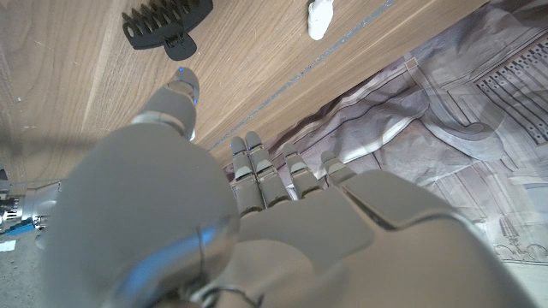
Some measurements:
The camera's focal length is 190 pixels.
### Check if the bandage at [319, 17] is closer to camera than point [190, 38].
Nope.

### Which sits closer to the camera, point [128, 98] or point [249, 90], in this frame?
Point [128, 98].

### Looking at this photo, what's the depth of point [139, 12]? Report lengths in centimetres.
23.1 centimetres.

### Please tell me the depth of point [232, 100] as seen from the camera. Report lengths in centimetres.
47.6 centimetres.

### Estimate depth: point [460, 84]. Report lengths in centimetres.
48.7 centimetres.

